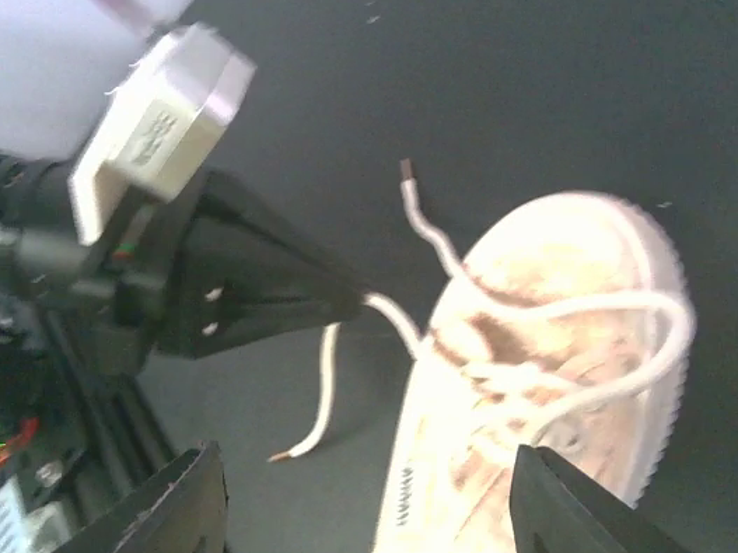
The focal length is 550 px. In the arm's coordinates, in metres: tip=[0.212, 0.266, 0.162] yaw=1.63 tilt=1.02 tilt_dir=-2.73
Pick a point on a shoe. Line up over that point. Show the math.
Shoe: pixel (556, 342)
Spot straight below the gripper: (557, 525)
Gap right in the picture ≈ 0.018 m
Gap up in the picture ≈ 0.059 m
Picture right, in the arm's axes = (cos(yaw), sin(yaw)) = (cos(1.63), sin(1.63)) = (-0.059, 0.998)
Picture up, in the arm's axes = (-sin(yaw), cos(yaw)) = (-0.998, -0.059)
Move = gap right × picture right + gap up × picture up = 0.018 × (-0.059, 0.998) + 0.059 × (-0.998, -0.059) = (-0.060, 0.014) m
Target = tip + move = (0.212, 0.266) + (-0.060, 0.014) = (0.152, 0.280) m
Length of the move = √((-0.060)² + 0.014²) = 0.062 m
Lined up already (within 0.02 m)? 0.062 ≥ 0.02, so no
